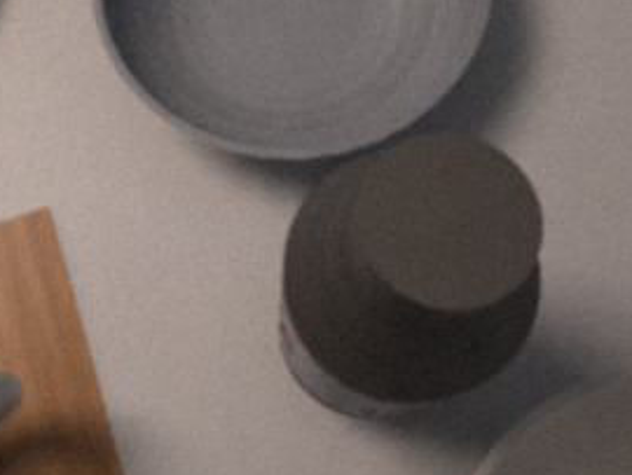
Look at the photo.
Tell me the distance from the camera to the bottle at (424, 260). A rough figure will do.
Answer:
Its depth is about 159 mm.
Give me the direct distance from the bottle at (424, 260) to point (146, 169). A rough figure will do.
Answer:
Best guess: 175 mm.
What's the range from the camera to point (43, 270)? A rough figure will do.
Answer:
Around 305 mm.
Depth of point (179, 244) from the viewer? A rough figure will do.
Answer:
311 mm or so.
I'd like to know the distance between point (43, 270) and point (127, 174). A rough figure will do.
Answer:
Just about 43 mm.
